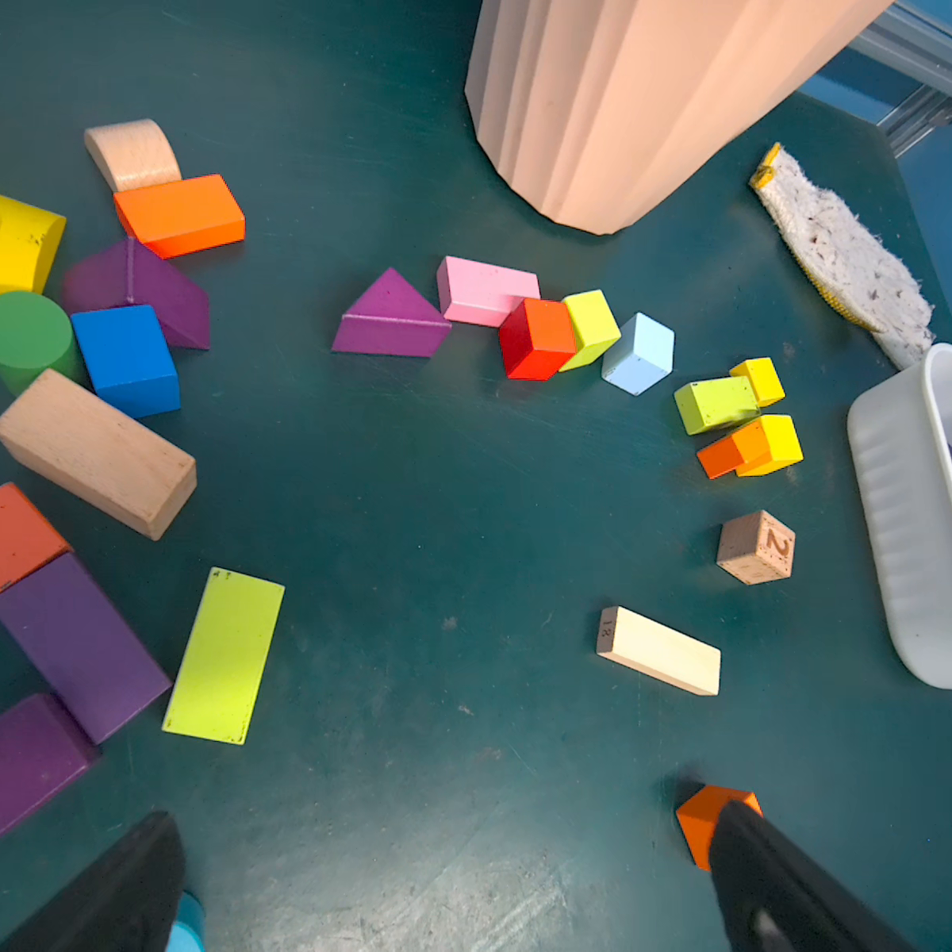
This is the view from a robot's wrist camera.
[request] What is the depth gap between the gripper fingertips and the pink block, along the approach direction only?
A. 26.0 cm
B. 81.2 cm
C. 45.9 cm
D. 14.7 cm
[reply] A
[request] how far till the fingertips are even with the purple wedge
A. 37.9 cm
B. 11.4 cm
C. 6.3 cm
D. 20.8 cm
[reply] D
[request] am I lined up on the pink block to within 3 cm
A. No
B. Yes
[reply] A
[request] Align with the purple wedge: left or right?
A. left
B. right
[reply] A
